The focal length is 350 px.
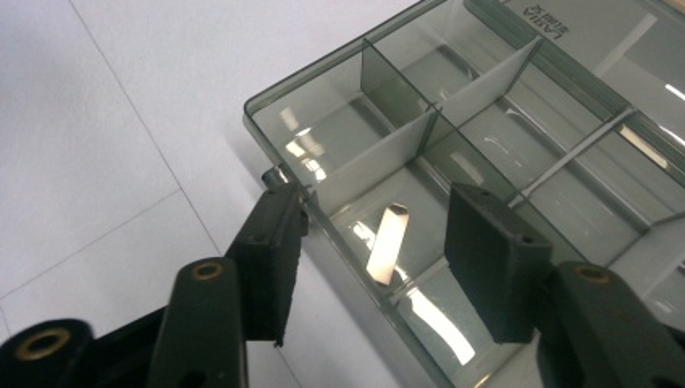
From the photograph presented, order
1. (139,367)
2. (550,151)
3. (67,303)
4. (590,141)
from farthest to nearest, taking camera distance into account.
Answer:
(550,151), (67,303), (590,141), (139,367)

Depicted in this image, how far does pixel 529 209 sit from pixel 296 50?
0.155 m

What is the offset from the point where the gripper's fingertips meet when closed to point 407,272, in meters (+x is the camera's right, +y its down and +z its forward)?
(0.021, 0.029, 0.048)

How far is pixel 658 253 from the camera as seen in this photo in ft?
0.443

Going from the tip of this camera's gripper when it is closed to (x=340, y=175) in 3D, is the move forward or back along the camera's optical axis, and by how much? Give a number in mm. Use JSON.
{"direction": "forward", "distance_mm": 23}

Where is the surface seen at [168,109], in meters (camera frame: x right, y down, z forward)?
(-0.096, -0.047, 0.195)

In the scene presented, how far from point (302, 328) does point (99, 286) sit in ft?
0.315

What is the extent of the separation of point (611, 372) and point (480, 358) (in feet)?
0.371

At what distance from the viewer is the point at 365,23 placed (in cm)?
21.6

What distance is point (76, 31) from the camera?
216mm

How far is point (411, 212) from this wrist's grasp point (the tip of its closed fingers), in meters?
0.063

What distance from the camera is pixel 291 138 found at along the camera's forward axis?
0.611ft

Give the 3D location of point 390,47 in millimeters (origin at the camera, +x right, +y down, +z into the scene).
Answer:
(25, -74, 179)

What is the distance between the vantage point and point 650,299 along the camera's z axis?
154 millimetres

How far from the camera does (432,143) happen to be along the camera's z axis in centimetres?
16.4

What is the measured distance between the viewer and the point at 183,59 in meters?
0.207

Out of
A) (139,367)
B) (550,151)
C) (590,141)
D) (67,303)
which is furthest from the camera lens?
(550,151)

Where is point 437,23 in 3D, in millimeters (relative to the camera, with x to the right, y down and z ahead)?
(52, -92, 190)

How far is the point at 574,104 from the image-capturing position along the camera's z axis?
0.192 m

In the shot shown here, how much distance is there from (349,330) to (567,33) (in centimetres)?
21.4

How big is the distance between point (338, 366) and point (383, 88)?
12.8 centimetres

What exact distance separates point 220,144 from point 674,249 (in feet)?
0.655

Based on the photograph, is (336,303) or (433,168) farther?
(433,168)

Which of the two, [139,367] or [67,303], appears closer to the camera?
[139,367]

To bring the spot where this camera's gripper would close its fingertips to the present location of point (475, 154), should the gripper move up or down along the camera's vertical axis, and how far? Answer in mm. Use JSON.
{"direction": "up", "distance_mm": 22}

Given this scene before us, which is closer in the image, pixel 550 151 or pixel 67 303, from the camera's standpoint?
pixel 67 303

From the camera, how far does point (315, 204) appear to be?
5.15 inches
